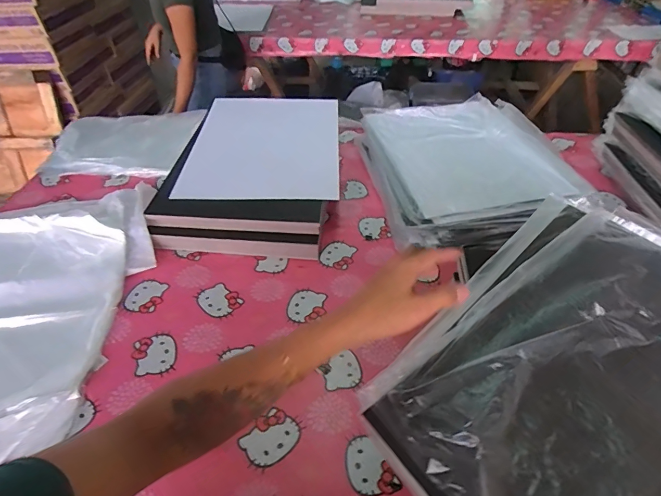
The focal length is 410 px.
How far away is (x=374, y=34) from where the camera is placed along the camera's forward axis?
7.622 ft

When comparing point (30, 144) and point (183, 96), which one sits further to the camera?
point (30, 144)

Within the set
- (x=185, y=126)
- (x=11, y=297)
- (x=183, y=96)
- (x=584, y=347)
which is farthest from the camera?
(x=183, y=96)

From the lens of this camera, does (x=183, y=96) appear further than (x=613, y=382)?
Yes

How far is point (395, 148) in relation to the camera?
114.1 centimetres

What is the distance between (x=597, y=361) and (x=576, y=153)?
968 mm

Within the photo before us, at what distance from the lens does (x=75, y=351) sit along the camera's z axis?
2.261 feet

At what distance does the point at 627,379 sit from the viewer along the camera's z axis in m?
0.453

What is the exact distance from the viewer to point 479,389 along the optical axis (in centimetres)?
43.3

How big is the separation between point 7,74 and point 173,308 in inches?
86.34

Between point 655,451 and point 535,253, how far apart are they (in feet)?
0.867

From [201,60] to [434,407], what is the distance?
188.6 cm

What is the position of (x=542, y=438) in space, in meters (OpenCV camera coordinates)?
(0.211, 0.189, 0.406)

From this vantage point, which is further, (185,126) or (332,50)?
(332,50)

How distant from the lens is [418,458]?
0.389m

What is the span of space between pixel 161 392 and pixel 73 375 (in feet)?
1.257

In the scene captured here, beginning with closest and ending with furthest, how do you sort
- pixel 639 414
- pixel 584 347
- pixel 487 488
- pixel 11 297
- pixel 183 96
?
pixel 487 488
pixel 639 414
pixel 584 347
pixel 11 297
pixel 183 96

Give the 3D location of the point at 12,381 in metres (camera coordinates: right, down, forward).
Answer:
(-0.513, 0.214, 0.657)

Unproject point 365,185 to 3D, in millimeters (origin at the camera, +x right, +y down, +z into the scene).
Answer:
(95, -168, 1103)

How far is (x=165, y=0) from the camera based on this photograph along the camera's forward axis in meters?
1.588

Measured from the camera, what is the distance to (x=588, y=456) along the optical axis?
0.395 meters

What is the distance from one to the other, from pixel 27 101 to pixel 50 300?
197.6 centimetres

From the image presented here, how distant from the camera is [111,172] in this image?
1116 millimetres
